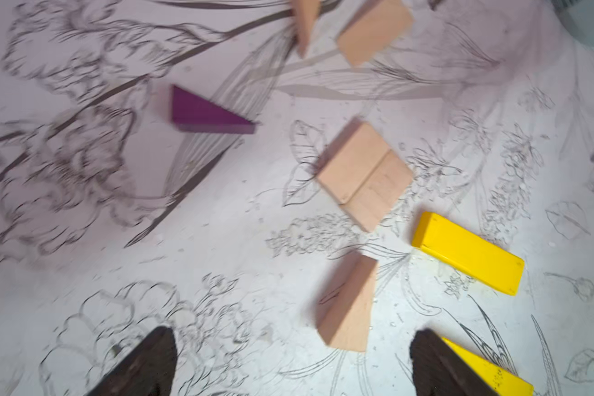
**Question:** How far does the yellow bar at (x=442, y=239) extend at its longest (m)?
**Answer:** My estimate is 0.096m.

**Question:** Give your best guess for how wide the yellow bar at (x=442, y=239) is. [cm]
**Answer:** Just about 3.0cm.

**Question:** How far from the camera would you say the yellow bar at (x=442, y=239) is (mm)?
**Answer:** Maybe 246mm.

